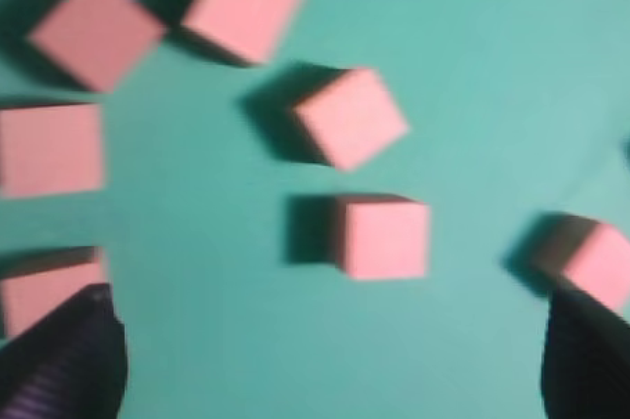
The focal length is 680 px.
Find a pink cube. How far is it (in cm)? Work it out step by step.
Pixel: (47, 147)
Opposite edges: (45, 106), (50, 193)
Apparent span = sqrt((50 - 45)**2 + (193 - 106)**2) = 87 px
Physical span ~ 3.0 cm
Distance = focal length * physical span / apparent span = 680 * 3.0 / 87 = 23.4 cm
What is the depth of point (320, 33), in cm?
29.1
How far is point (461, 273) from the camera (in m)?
0.318
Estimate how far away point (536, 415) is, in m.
0.334
